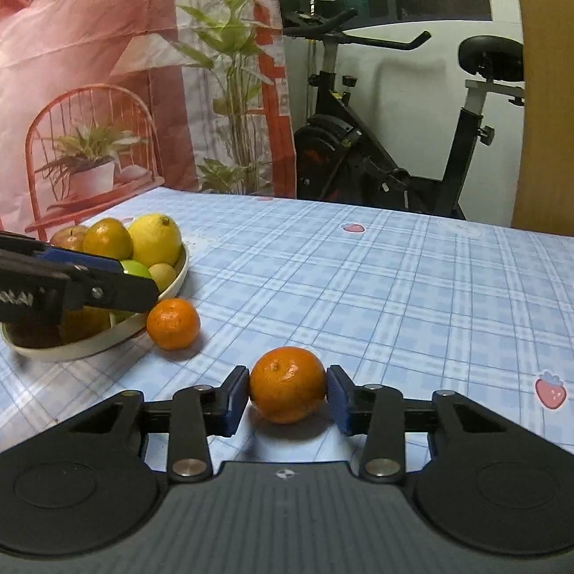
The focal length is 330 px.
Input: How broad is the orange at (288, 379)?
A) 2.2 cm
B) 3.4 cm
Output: B
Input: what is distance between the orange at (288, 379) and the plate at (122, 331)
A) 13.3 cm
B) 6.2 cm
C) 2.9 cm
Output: A
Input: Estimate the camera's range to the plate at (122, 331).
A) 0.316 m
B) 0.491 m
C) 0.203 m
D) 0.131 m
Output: C
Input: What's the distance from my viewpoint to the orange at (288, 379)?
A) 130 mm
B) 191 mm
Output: A
